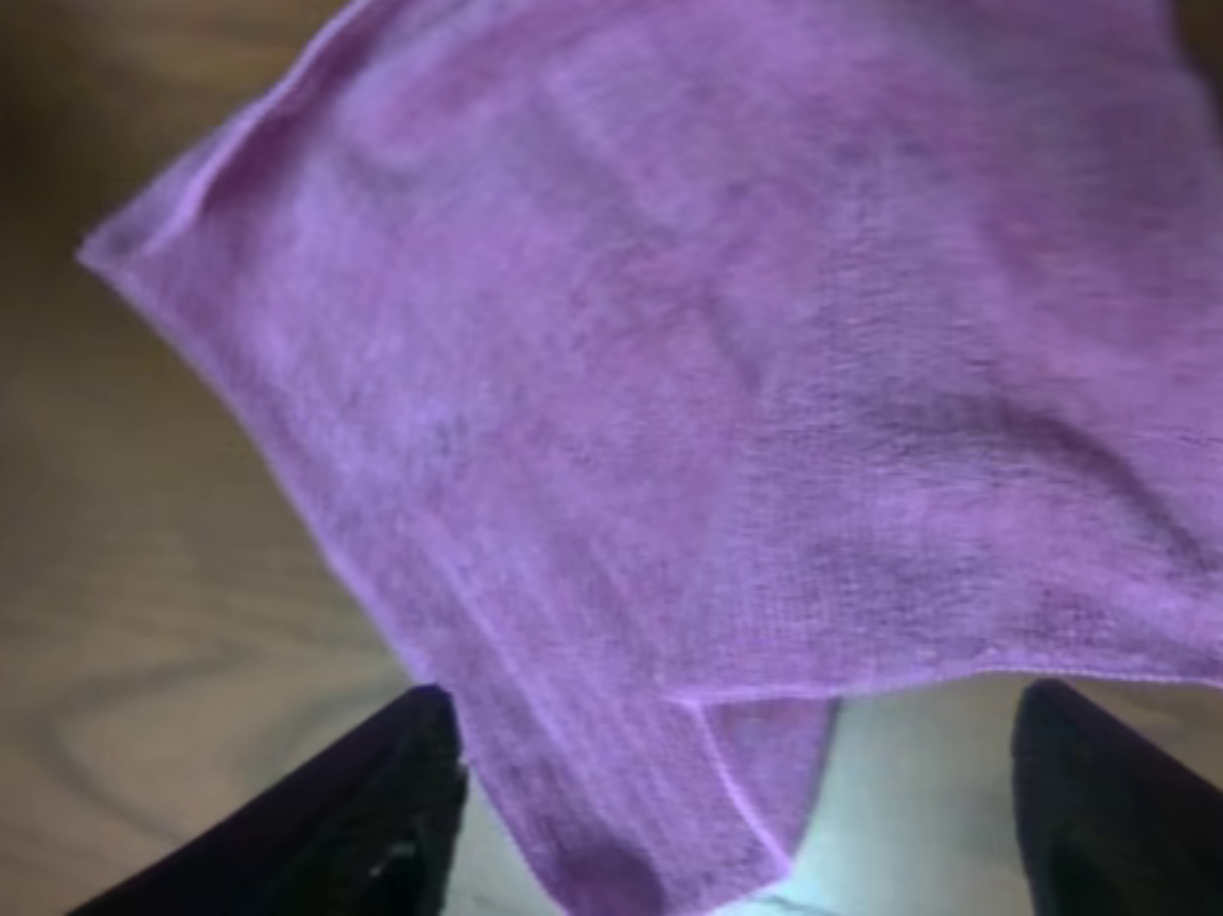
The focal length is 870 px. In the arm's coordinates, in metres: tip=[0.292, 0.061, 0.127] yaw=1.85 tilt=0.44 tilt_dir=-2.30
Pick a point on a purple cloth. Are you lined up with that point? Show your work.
Purple cloth: at (695, 276)
Going straight down, the gripper lands at: (844, 551)
Gap right in the image ≈ -0.043 m
Gap up in the image ≈ 0.067 m
Image right, in the arm's axes = (cos(yaw), sin(yaw)) = (cos(1.85), sin(1.85)) = (-0.276, 0.961)
Image up, in the arm's axes = (-sin(yaw), cos(yaw)) = (-0.961, -0.276)
Move = gap right × image right + gap up × image up = -0.043 × (-0.276, 0.961) + 0.067 × (-0.961, -0.276) = (-0.053, -0.060) m
New position = tip + move = (0.292, 0.061) + (-0.053, -0.060) = (0.239, 0.001) m
Distance to move = √((-0.053)² + (-0.060)²) = 0.080 m
Lined up (within 0.02 m)? 0.080 ≥ 0.02, so no
